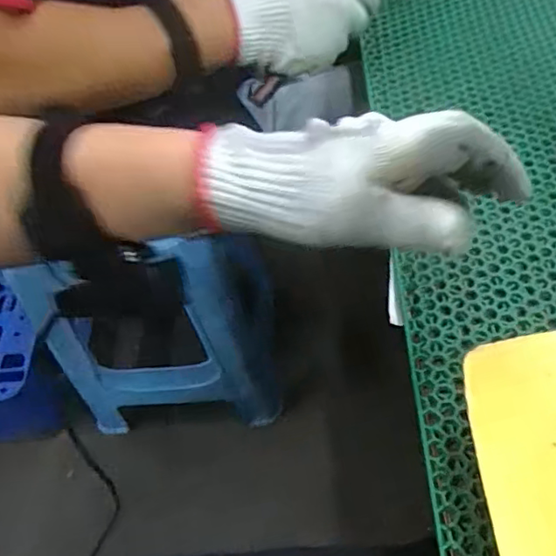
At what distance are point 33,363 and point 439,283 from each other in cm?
87.9

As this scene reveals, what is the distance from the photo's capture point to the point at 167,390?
986 millimetres

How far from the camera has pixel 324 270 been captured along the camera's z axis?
43.71 inches

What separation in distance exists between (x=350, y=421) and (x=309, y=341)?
0.18 metres

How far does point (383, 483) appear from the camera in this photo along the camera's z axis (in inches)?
40.55

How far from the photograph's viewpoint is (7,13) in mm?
448

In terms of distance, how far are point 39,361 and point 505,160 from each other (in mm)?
986

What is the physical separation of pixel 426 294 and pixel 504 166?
0.13 metres

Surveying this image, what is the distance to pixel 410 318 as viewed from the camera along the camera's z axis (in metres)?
0.39

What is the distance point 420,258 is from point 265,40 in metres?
0.26

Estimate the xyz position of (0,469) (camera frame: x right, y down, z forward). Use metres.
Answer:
(-0.481, 0.354, 1.067)

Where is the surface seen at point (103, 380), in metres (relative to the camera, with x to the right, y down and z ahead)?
(-0.274, 0.179, 0.970)

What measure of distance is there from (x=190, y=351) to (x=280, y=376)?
0.622ft

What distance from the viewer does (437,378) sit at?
0.34m

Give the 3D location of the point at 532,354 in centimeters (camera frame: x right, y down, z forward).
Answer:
(13.5, 4.1, 27.5)

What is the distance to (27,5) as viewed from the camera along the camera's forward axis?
444 millimetres

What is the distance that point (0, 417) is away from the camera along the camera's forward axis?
1.10 m

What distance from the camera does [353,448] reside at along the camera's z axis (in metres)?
1.07
